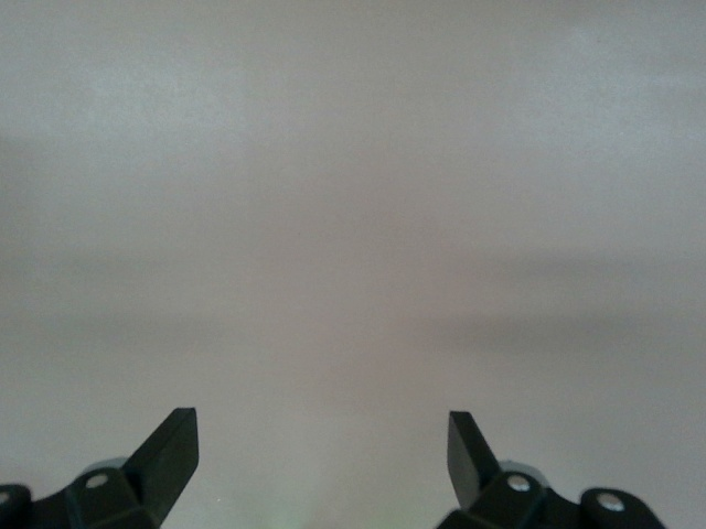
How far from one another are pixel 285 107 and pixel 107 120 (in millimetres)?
205

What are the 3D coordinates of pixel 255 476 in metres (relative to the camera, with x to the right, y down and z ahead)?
(-0.135, 0.284, 0.571)

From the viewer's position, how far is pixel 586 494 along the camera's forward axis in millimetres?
100

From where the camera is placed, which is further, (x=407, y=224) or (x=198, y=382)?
(x=198, y=382)

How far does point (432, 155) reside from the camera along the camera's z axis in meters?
0.479

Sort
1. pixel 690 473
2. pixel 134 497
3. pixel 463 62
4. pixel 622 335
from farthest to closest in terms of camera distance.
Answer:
pixel 690 473, pixel 622 335, pixel 463 62, pixel 134 497

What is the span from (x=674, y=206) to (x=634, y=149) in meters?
0.082

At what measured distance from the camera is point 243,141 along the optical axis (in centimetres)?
48.3

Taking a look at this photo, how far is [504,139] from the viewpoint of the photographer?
0.473 meters

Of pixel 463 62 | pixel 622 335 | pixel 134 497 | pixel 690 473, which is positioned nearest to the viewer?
pixel 134 497

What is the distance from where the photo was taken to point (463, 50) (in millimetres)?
455

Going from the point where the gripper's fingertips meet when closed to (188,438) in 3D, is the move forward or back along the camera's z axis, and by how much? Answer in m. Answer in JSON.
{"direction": "back", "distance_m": 0.020}

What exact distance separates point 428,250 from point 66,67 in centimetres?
45.7

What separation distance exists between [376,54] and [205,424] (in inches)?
19.64

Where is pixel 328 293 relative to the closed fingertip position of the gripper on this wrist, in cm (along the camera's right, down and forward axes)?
(-2.2, -2.7, 35.1)

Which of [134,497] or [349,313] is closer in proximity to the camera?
[134,497]

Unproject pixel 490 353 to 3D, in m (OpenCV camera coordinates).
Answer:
(0.165, 0.107, 0.522)

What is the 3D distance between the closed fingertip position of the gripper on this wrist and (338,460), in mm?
444

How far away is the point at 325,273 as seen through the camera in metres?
0.510

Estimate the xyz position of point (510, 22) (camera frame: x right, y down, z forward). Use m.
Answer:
(0.163, -0.258, 0.447)

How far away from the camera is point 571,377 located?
52.5 cm

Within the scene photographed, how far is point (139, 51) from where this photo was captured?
466mm

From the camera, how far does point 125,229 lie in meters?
0.508

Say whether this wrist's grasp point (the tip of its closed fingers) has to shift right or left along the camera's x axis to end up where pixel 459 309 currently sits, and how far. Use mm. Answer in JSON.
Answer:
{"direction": "right", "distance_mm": 135}

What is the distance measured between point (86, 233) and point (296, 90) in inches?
11.96

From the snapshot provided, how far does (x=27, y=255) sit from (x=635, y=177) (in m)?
0.726

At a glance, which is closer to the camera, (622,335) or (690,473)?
(622,335)
